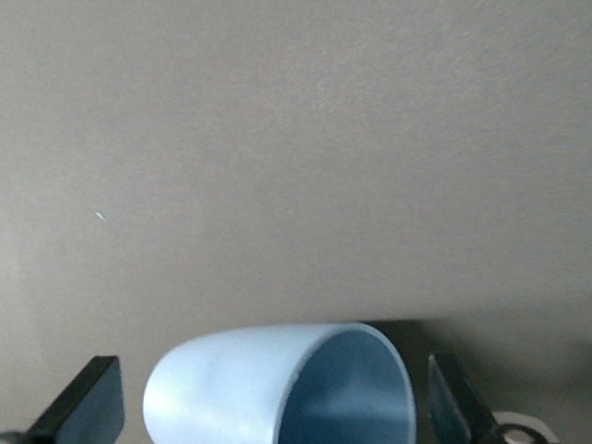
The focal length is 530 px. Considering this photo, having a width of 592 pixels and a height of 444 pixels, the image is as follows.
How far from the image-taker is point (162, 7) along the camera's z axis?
0.28m

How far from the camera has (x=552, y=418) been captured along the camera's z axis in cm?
18.7

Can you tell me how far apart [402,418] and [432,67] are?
0.456 ft

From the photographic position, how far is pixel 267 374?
7.38 inches

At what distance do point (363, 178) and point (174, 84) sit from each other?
0.13 m

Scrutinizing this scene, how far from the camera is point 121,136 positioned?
32.6 cm

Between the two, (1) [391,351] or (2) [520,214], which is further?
(1) [391,351]

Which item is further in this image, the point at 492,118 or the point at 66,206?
the point at 66,206

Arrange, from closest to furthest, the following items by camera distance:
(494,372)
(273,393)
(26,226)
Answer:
1. (273,393)
2. (494,372)
3. (26,226)

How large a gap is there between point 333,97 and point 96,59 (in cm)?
18.4

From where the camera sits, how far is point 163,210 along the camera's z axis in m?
0.31

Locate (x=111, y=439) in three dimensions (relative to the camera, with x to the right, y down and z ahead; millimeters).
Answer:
(-50, 59, 150)

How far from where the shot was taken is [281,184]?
25.0 cm

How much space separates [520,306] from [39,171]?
351 mm

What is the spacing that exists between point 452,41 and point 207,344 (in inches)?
6.31

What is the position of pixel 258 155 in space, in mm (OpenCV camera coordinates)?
(-18, -32, 256)

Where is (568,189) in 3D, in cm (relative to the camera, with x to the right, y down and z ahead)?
(8.9, -1.1, 17.1)

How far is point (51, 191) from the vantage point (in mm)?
392

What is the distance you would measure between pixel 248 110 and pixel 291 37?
0.138 feet

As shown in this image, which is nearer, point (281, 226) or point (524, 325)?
point (524, 325)

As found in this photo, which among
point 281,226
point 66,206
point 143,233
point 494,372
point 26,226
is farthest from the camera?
point 26,226

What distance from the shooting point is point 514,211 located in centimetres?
18.3

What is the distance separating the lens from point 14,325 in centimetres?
47.1
